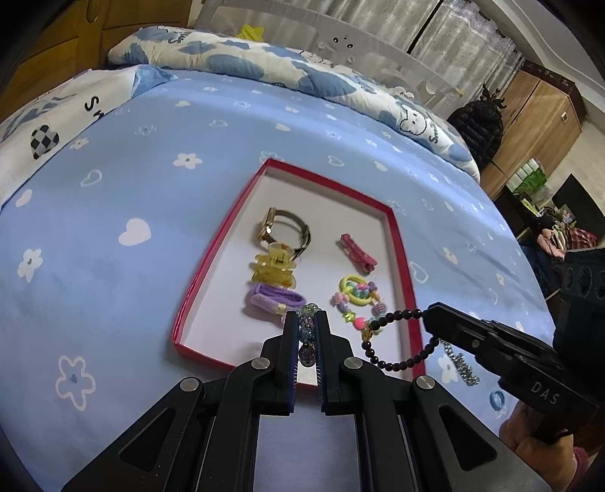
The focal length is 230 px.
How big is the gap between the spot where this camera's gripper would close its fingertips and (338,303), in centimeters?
10.4

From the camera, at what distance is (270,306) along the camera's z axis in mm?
183

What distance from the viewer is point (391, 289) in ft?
0.902

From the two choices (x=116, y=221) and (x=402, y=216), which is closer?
(x=116, y=221)

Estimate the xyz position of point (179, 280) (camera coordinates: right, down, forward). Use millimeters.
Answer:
(-111, 19, 184)

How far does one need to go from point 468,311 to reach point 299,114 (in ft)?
1.977

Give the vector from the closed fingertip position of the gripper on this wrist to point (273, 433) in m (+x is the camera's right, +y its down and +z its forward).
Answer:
(-0.024, 0.091, 0.003)

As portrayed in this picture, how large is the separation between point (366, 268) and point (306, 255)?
0.075 m

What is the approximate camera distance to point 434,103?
4.068 feet

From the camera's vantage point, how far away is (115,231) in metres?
0.180

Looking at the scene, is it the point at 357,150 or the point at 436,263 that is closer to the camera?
the point at 436,263

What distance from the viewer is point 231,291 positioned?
0.653ft

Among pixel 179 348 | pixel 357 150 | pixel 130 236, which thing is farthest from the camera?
pixel 357 150

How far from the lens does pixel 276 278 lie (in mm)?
210

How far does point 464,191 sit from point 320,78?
0.744m

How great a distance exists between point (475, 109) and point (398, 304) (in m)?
2.475

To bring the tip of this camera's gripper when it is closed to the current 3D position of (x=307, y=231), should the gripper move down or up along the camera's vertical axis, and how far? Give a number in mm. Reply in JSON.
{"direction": "up", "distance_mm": 68}

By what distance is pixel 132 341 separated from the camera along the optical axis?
0.441ft

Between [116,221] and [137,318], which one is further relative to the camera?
[116,221]

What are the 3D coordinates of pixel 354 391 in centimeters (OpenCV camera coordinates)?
(1.6, 4.4, 6.7)

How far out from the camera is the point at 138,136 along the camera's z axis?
0.284m

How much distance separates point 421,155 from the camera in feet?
2.617

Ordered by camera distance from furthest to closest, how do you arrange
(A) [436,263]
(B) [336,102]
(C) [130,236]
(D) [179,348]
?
(B) [336,102] > (A) [436,263] > (C) [130,236] > (D) [179,348]

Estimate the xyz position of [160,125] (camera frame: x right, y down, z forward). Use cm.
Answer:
(-27.1, -24.9, 32.0)

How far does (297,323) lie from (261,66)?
36.12 inches

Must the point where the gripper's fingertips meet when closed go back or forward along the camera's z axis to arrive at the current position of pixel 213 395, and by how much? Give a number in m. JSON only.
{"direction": "back", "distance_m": 0.066}

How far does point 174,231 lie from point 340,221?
21.7 cm
